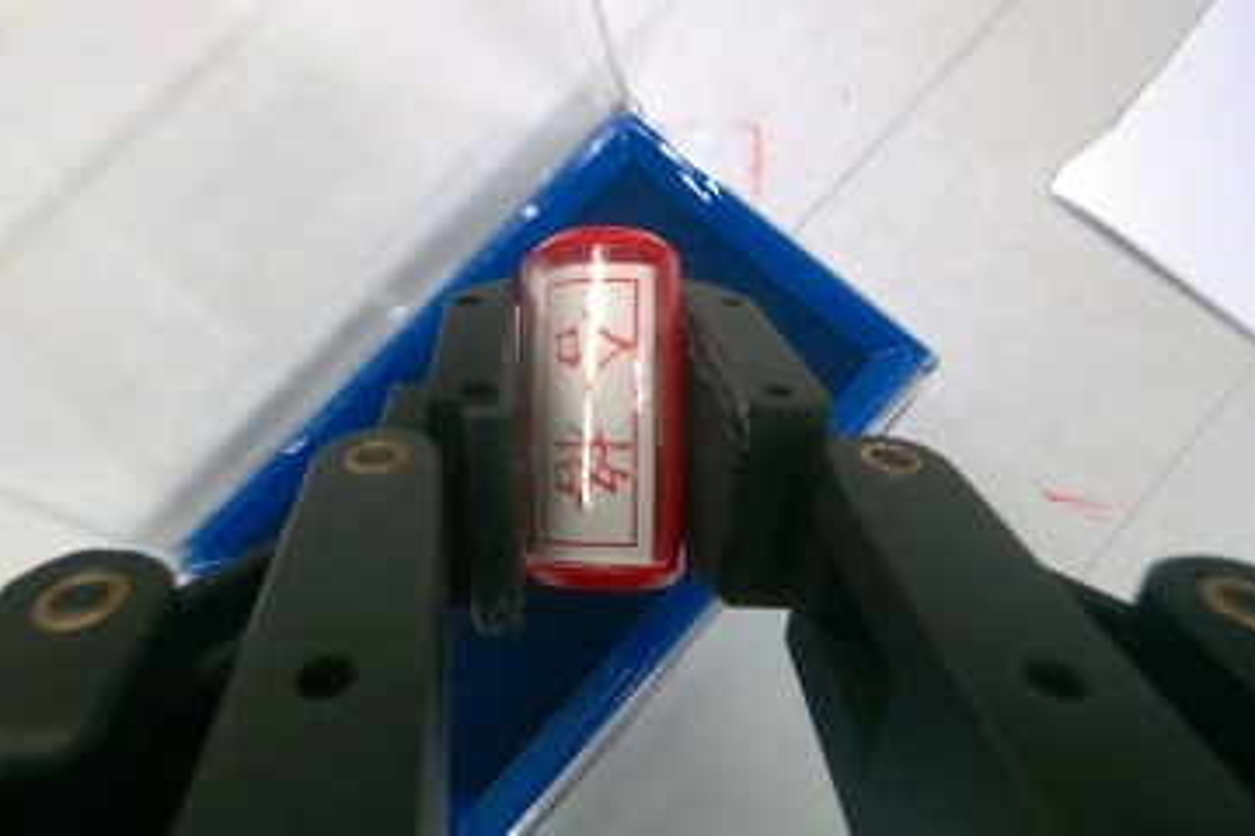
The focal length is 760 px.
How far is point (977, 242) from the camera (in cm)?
17.1
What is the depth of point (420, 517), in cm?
7.1
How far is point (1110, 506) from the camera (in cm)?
15.8
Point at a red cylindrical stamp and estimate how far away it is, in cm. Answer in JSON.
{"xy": [597, 276], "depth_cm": 10.1}
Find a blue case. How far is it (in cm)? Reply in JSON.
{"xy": [549, 677], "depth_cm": 14.3}
